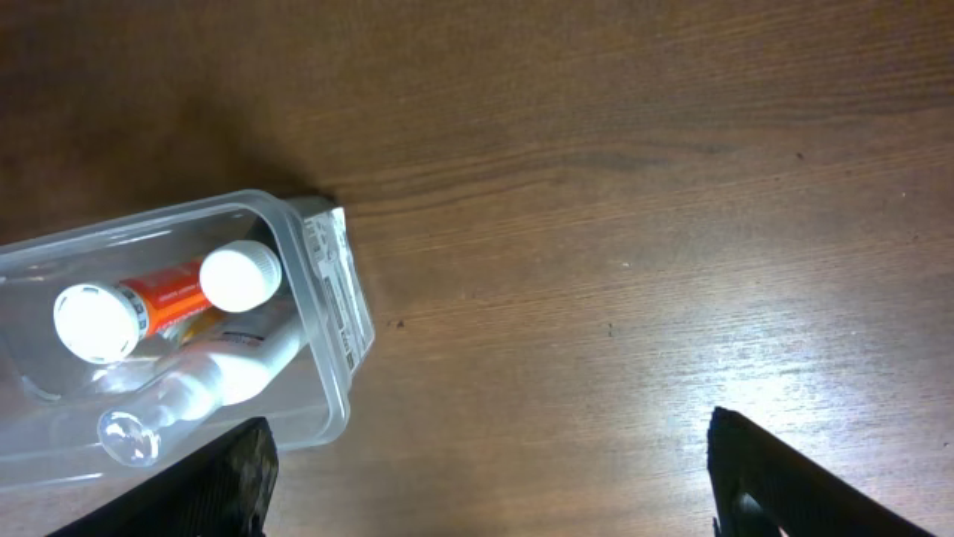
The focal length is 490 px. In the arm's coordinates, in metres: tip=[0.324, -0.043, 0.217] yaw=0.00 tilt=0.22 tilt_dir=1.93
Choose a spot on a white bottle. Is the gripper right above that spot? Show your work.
White bottle: pixel (233, 360)
Going straight down, the gripper lands at: (501, 242)
Gap right in the picture ≈ -0.130 m
Gap up in the picture ≈ -0.045 m
Picture right, in the arm's axes = (cos(yaw), sin(yaw)) = (cos(0.00), sin(0.00)) = (1.000, 0.000)
Picture up, in the arm's axes = (-sin(yaw), cos(yaw)) = (0.000, 1.000)
Move = gap right × picture right + gap up × picture up = -0.130 × (1.000, 0.000) + (-0.045) × (0.000, 1.000) = (-0.130, -0.045) m
Target = tip + move = (0.324, -0.043) + (-0.130, -0.045) = (0.194, -0.088) m
Distance to move = √((-0.130)² + (-0.045)²) = 0.138 m
Lined up (within 0.02 m)? 0.138 ≥ 0.02, so no
